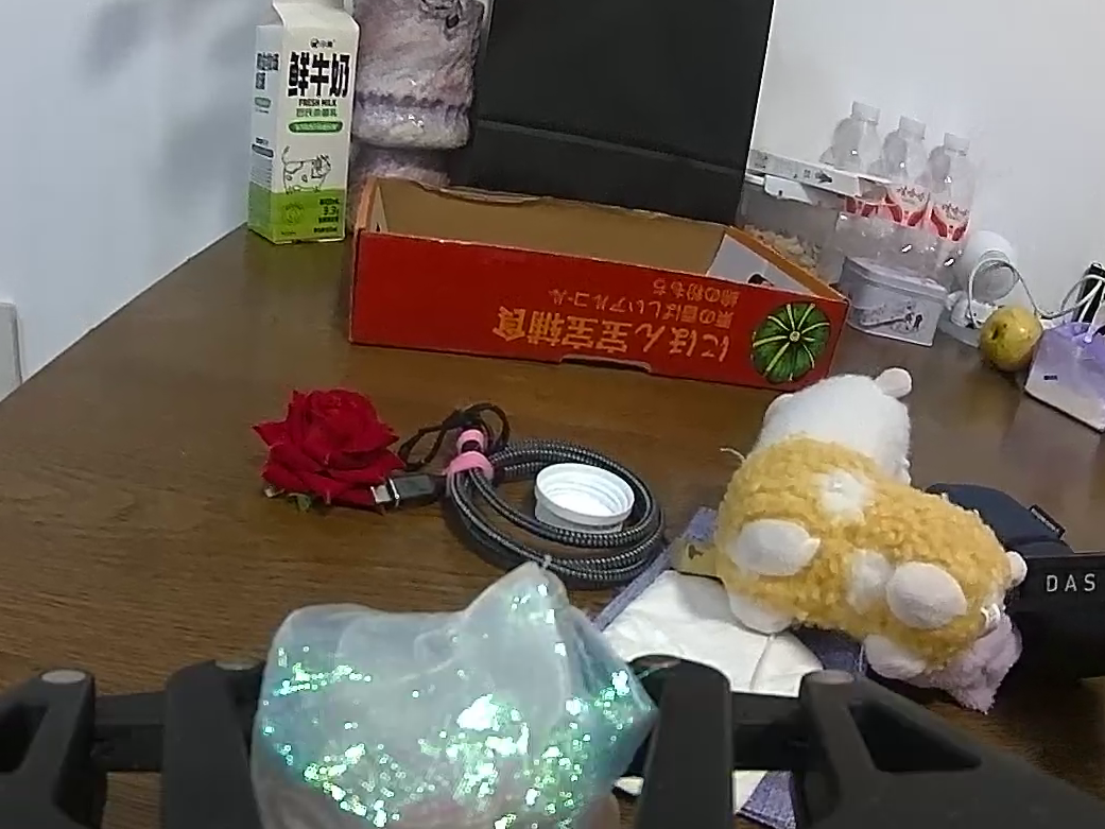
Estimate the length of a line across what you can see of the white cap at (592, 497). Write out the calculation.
Actual size: about 4.1 cm
Endpoints: (534, 492), (633, 502)
Size in the image = sqrt((633 - 534)^2 + (502 - 492)^2) = 100 px
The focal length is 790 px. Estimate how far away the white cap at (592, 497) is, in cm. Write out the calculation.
Depth = focal length * actual size / size in the image = 790 * 4.1 / 100 = 32.4 cm
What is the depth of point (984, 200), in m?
0.754
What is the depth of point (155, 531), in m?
0.285
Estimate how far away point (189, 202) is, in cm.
84.2
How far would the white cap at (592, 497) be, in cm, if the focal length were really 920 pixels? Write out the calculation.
Depth = focal length * actual size / size in the image = 920 * 4.1 / 100 = 37.7 cm
